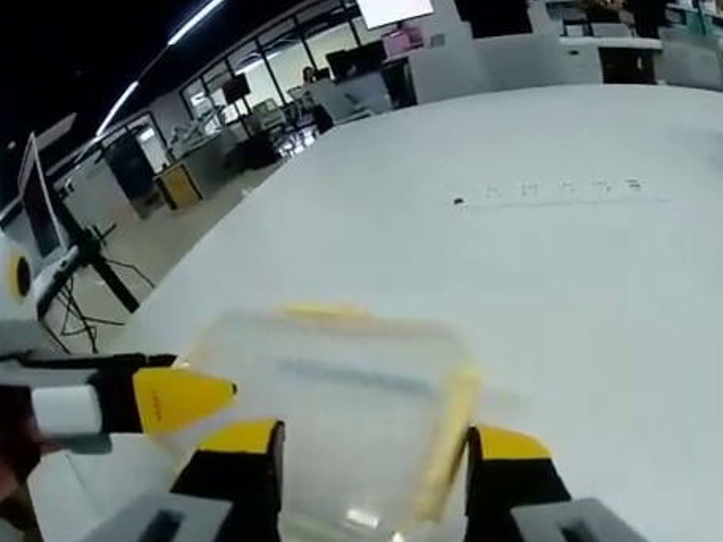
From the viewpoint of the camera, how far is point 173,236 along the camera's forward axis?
11.592ft

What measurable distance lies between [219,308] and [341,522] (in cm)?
29.6

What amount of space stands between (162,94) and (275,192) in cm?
611.6

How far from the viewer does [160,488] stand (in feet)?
0.63

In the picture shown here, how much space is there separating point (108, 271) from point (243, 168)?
4533 millimetres

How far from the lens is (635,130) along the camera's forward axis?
35.5 centimetres

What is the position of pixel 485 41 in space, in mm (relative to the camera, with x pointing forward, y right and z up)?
(697, 331, 616)

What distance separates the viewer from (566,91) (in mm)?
608

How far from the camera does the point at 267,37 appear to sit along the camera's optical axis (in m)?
4.38

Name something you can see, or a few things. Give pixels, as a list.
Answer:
- container (338,412)

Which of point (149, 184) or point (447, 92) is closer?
point (447, 92)

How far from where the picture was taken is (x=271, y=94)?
16.042 ft

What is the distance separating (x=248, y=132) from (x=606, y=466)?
5.30 meters

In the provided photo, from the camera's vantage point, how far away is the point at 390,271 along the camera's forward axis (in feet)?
1.02

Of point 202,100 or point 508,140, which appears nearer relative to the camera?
point 508,140

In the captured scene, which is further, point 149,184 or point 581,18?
point 149,184

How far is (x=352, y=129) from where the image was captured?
897 mm

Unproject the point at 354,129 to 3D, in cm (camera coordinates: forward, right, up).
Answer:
(89.1, -2.2, 40.4)
